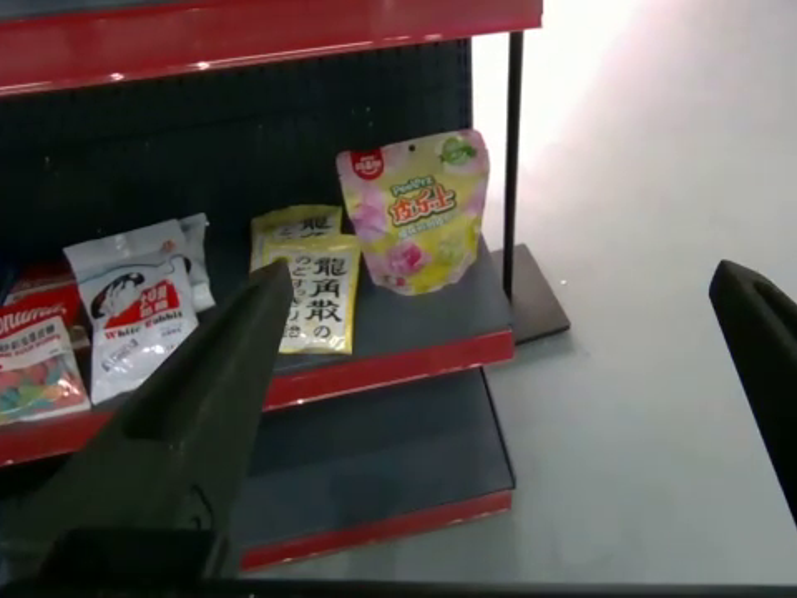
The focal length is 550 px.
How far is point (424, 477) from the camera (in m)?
1.008
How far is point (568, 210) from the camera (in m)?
1.644
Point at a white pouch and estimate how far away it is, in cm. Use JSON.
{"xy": [128, 264], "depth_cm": 70.7}
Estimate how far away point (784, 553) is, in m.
1.043
